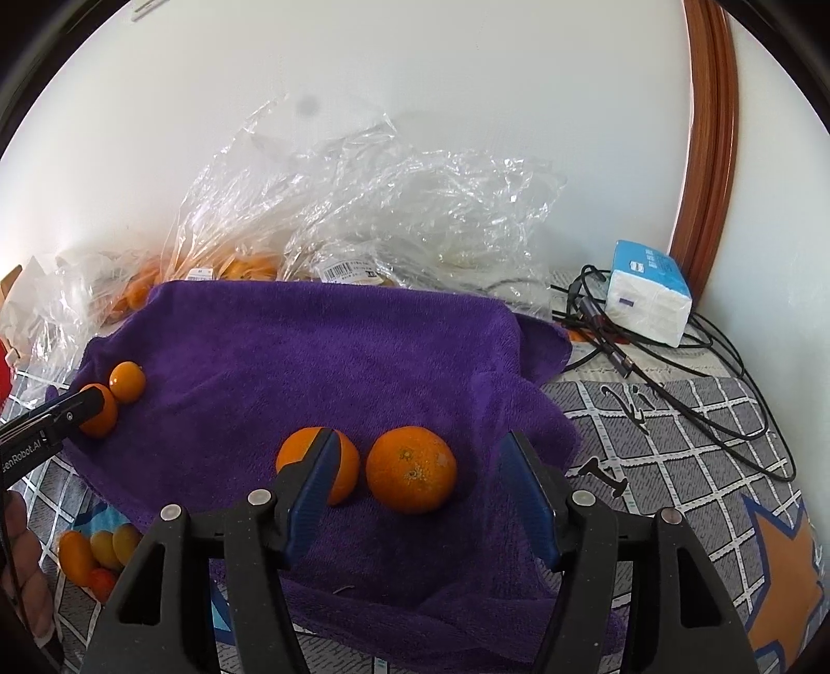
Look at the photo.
Q: If I pad the canvas so the purple towel seen at (243,366) ends up centred, which side needs the extra padding, right or left?
A: left
Q: Of left or right, which half of the picture lacks the part of the purple towel seen at (243,366)?
A: right
